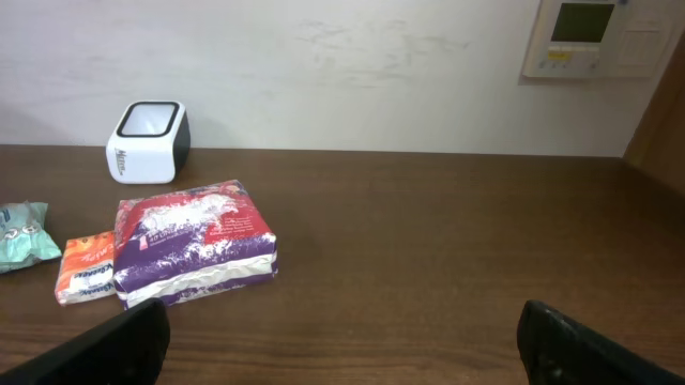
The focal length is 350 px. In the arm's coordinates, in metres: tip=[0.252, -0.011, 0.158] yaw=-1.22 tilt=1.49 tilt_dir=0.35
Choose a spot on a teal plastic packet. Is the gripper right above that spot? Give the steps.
Teal plastic packet: at (29, 247)
Spot straight below the gripper: below the image
Offset right in the image ≈ -0.274 m
Offset up in the image ≈ 0.176 m
Image right, in the arm's axes = (cos(yaw), sin(yaw)) = (cos(-1.22), sin(-1.22)) = (0.344, -0.939)
Image up, in the arm's axes = (-sin(yaw), cos(yaw)) = (0.939, 0.344)
Move = offset right * image right + offset up * image up = -0.274 * (0.344, -0.939) + 0.176 * (0.939, 0.344) = (0.071, 0.318) m
Target = tip + move = (0.252, -0.011) + (0.071, 0.318) = (0.323, 0.307) m
Length of the move = sqrt(0.071^2 + 0.318^2) = 0.326 m
Lined up (within 0.02 m)? 0.326 >= 0.02, so no
